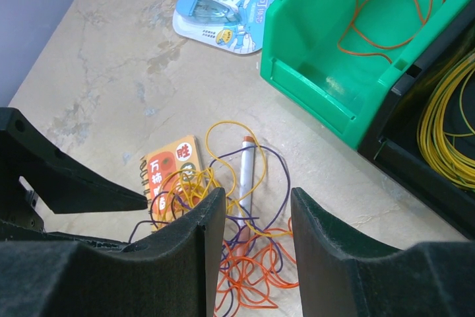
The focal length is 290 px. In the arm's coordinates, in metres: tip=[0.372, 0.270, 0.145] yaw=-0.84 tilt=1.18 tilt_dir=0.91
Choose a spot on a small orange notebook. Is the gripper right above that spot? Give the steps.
Small orange notebook: pixel (174, 158)
Going straight down, the gripper lands at: (317, 211)
Gap right in the picture ~ -0.163 m
Gap up in the picture ~ 0.067 m
Picture right, in the arm's axes = (cos(yaw), sin(yaw)) = (cos(-0.84), sin(-0.84)) = (0.667, -0.745)
Picture up, in the arm's axes = (-sin(yaw), cos(yaw)) = (0.745, 0.667)
Move = gap right * picture right + gap up * picture up = -0.163 * (0.667, -0.745) + 0.067 * (0.745, 0.667) = (-0.059, 0.166) m
Target = tip + move = (0.372, 0.270) + (-0.059, 0.166) = (0.313, 0.436) m
Distance to move = sqrt((-0.059)**2 + 0.166**2) = 0.176 m
Lined up (within 0.02 m)? 0.176 >= 0.02, so no
